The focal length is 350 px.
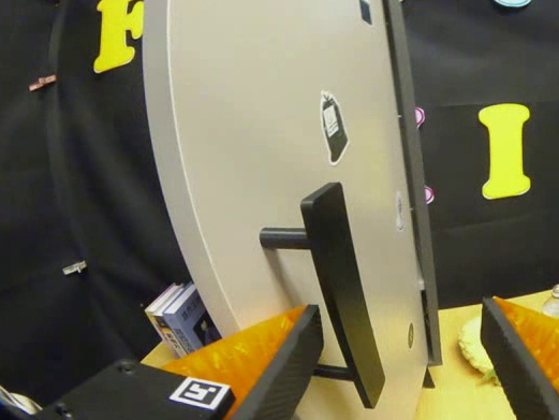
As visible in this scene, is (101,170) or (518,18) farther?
(101,170)

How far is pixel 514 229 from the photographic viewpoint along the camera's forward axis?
893 millimetres

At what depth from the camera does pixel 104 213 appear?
100.2 cm

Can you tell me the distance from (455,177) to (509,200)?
0.192 meters

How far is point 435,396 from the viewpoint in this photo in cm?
53.6

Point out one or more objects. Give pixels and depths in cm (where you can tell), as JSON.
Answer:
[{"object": "door", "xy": [259, 112]}, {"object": "handle", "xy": [341, 290]}, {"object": "books", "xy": [182, 316], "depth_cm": 69.8}, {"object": "bottle", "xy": [557, 302], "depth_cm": 49.0}]

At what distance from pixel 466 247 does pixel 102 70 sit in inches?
50.20

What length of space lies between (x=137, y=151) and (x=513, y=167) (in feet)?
3.547

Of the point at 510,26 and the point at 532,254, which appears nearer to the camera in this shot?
the point at 510,26

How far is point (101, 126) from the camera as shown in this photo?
3.085 feet

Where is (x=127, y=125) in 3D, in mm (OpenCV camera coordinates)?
(-457, -247, 926)

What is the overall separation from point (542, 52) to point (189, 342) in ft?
4.091

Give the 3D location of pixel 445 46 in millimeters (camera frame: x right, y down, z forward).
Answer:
(426, -505, 771)

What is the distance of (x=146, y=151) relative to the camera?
936 mm

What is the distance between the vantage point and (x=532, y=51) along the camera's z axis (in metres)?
0.695

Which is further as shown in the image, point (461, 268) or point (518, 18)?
point (461, 268)

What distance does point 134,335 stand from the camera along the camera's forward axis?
3.623 ft

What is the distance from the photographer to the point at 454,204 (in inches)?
36.27
